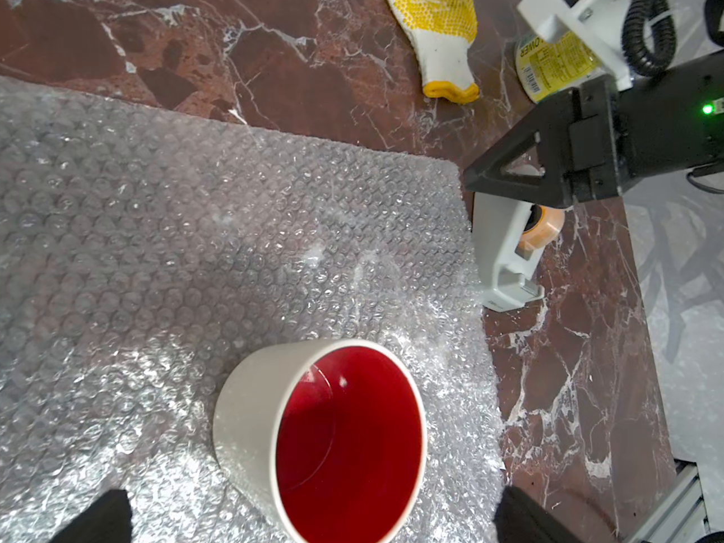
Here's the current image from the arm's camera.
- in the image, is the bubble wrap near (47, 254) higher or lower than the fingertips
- Higher.
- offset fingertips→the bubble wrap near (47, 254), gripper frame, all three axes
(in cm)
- 12.7 cm left, 2.2 cm up, 10.8 cm forward.
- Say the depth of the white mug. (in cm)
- 23.7 cm.
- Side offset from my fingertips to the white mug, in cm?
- 0.6 cm right.
